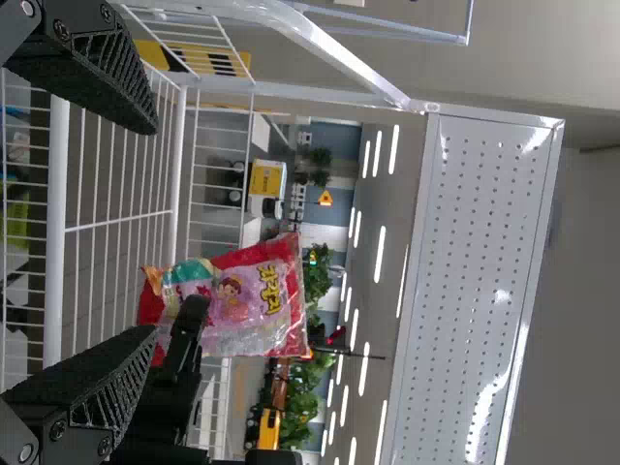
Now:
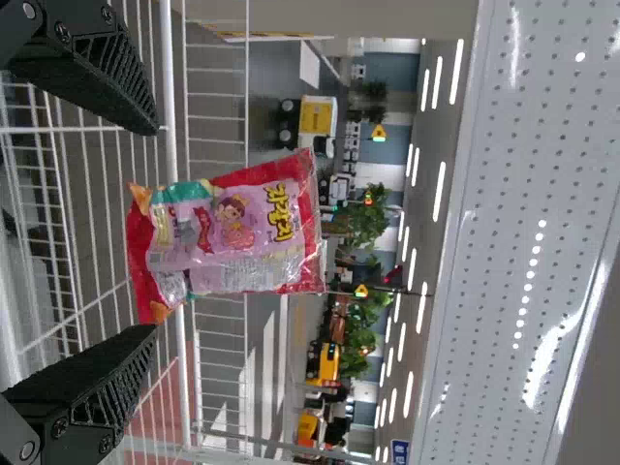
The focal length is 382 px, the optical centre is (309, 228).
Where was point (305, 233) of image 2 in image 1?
[292, 306]
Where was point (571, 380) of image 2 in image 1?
[504, 431]
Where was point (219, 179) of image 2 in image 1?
[217, 260]
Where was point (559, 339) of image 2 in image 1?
[493, 395]
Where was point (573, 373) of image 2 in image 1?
[505, 424]
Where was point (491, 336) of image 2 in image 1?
[440, 394]
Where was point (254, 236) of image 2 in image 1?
[248, 311]
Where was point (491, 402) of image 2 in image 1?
[442, 454]
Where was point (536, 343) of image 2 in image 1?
[475, 399]
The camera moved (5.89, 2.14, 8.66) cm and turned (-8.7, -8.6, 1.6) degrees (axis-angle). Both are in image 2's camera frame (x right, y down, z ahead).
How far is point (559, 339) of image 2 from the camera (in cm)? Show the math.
Match in image 1: (493, 395)
Lens distortion: small
Without the rotation = (493, 395) rotated by (8.7, 8.6, -1.6) degrees = (561, 335)
Parallax in y = 335 − 339 = -4 px, too small to triangulate
Depth ≈ 47.1 cm
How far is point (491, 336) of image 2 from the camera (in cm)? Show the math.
Match in image 1: (440, 394)
Lens distortion: small
Without the rotation = (440, 394) rotated by (8.7, 8.6, -1.6) degrees = (503, 333)
Parallax in x = 503 − 491 = 12 px
Pixels from centre = 503 − 309 = 194 px
Depth = (focal length × move right − pixels from centre × move ahead) ÷ parallax = (382 × 5.89 − 194 × 8.66) ÷ 12 = (2249.98 − 1680.04) ÷ 12 = 569.94 ÷ 12 = 47.5 cm
